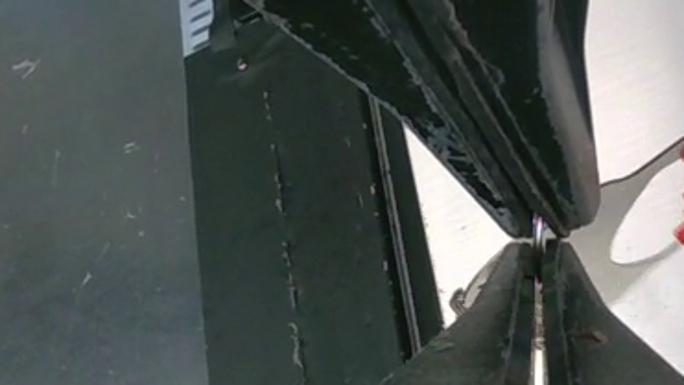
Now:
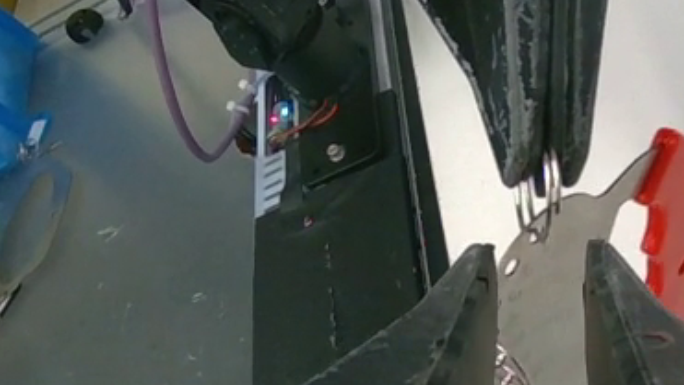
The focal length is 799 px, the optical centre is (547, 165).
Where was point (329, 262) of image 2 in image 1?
[268, 114]
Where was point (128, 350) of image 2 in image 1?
[63, 204]
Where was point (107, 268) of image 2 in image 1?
[29, 108]
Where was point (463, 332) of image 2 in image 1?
on the gripper
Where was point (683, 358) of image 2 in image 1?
on the gripper
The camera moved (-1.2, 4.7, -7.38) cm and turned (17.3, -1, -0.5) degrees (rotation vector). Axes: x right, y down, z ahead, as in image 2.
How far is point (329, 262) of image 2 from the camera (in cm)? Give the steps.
Same point in image 1: (268, 114)
Lens distortion: small
With the camera's turn undone = (268, 114) rotated by (-17.3, 1, 0.5) degrees = (276, 356)
Parallax in y = 356 − 262 = 94 px
Pixels from centre = 356 − 165 = 191 px
Depth = (focal length × move down − pixels from centre × move ahead) ÷ parallax = (799 × 4.7 − 191 × (-7.38)) ÷ 94 = (3755.3 − (-1409.58)) ÷ 94 = 5164.88 ÷ 94 = 54.9 cm
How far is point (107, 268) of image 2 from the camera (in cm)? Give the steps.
Same point in image 1: (29, 108)
Lens distortion: small
With the camera's turn undone = (29, 108) rotated by (-17.3, 1, 0.5) degrees = (36, 347)
Parallax in y = 347 − 268 = 79 px
Pixels from centre = 347 − 165 = 182 px
Depth = (focal length × move down − pixels from centre × move ahead) ÷ parallax = (799 × 4.7 − 182 × (-7.38)) ÷ 79 = (3755.3 − (-1343.16)) ÷ 79 = 5098.46 ÷ 79 = 64.5 cm
